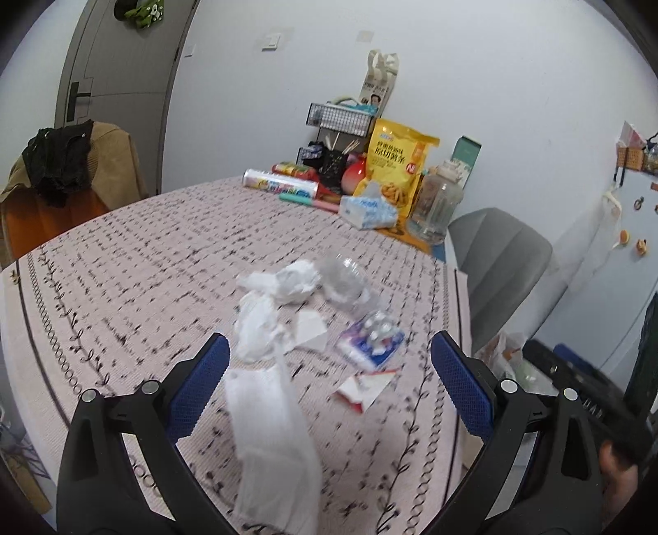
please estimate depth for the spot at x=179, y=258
about 0.324 m
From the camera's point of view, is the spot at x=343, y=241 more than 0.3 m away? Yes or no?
yes
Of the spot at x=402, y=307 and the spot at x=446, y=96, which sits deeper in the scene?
the spot at x=446, y=96
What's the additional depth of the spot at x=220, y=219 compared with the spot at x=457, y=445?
about 0.263 m
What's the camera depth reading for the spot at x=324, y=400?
about 0.214 m
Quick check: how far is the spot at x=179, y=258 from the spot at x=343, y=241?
about 0.313 m
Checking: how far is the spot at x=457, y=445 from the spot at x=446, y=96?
about 1.093 m
